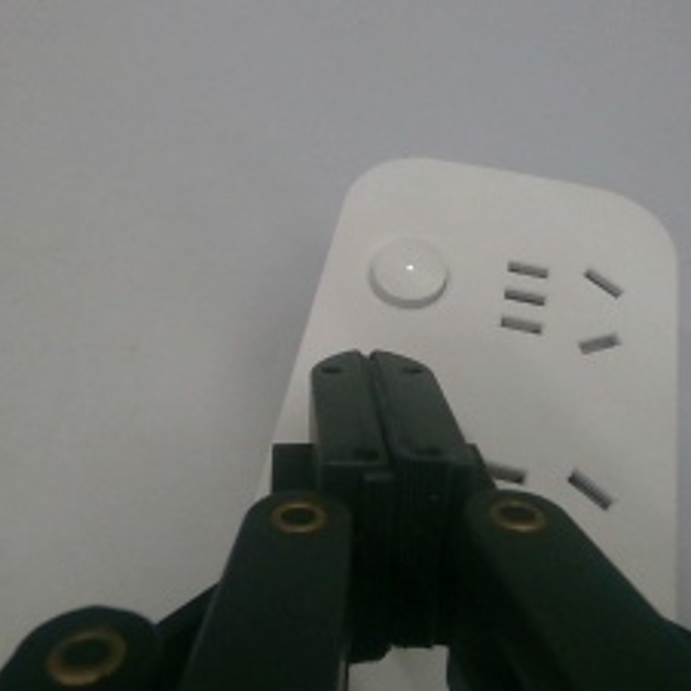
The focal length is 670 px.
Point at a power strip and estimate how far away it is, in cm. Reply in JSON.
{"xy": [496, 276], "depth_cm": 12.7}
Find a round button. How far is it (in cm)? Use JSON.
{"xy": [408, 267], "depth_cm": 12.7}
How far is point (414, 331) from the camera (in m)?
0.122
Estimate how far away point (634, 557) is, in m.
0.102
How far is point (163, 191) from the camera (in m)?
0.181
